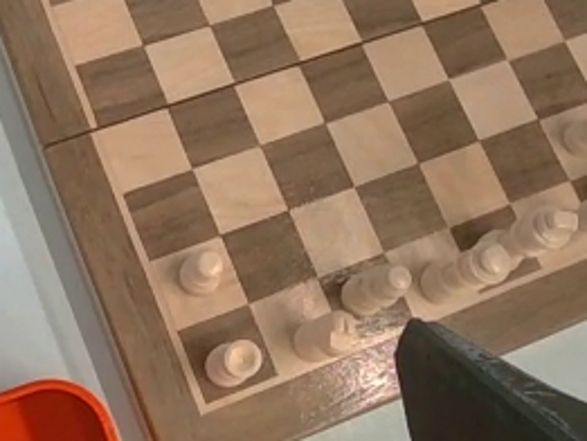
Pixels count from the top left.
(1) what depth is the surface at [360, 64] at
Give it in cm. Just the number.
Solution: 38.8
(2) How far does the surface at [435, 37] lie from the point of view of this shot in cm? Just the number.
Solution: 40.1
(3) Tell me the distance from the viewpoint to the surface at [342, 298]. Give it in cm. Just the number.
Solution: 35.6
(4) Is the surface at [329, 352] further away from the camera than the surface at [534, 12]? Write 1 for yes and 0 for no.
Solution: 0
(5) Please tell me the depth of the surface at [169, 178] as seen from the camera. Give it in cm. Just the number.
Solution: 35.3
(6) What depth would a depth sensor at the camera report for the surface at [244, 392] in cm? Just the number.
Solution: 33.8
